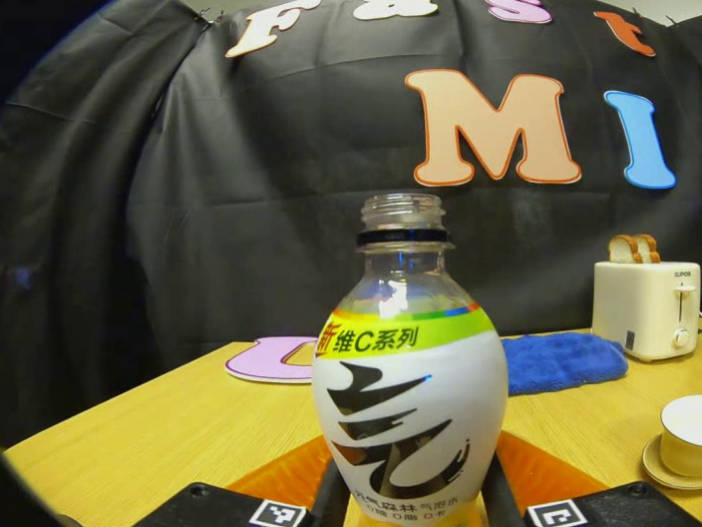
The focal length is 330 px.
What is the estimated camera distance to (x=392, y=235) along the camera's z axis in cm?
9.7

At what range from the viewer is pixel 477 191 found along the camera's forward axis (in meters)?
0.662

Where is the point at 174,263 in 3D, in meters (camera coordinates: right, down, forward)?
(-0.527, -0.013, 0.844)

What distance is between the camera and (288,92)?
79.2cm

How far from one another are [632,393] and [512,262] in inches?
17.67

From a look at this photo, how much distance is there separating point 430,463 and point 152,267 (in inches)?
38.61

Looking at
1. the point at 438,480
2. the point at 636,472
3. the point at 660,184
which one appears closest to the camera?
the point at 438,480

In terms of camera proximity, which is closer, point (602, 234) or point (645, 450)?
point (645, 450)

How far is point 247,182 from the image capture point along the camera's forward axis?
838mm

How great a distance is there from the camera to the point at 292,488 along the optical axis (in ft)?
0.268

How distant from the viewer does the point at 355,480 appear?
0.279ft

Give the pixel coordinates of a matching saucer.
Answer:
(683, 482)

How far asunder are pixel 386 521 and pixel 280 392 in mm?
386

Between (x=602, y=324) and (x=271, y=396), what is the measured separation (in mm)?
629

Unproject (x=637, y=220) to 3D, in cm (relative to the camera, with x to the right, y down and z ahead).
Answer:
(68.0, -14.4, 54.1)

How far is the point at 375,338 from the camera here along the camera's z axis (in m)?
0.084

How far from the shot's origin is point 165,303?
33.01 inches

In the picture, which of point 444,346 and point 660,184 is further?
point 660,184

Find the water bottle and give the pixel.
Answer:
(410, 392)
